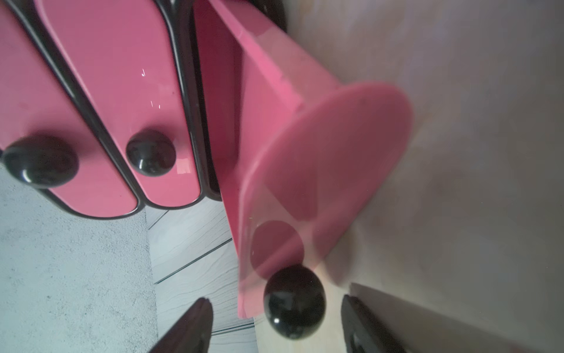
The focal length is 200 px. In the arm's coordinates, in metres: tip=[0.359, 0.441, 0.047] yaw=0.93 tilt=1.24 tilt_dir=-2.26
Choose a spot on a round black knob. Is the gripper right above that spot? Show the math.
Round black knob: pixel (295, 303)
Where the gripper would land: (336, 282)
Offset right in the image ≈ 0.012 m (as if seen from straight overhead; perspective puts the point's pixel left of the landing spot)
Offset up in the image ≈ 0.012 m (as if seen from straight overhead; perspective puts the point's pixel below the landing spot)
Image right, in the arm's axes = (cos(yaw), sin(yaw)) = (cos(0.93), sin(0.93)) = (0.598, 0.802)
Image up, in the arm's axes = (-sin(yaw), cos(yaw)) = (-0.802, 0.598)
Move = offset right × image right + offset up × image up = 0.012 × (0.598, 0.802) + 0.012 × (-0.802, 0.598) = (-0.002, 0.017) m
Target = tip + move = (0.359, 0.441) + (-0.002, 0.017) = (0.357, 0.458) m
Distance to move = √((-0.002)² + 0.017²) = 0.017 m
Lined up (within 0.02 m)? 0.017 < 0.02, so yes
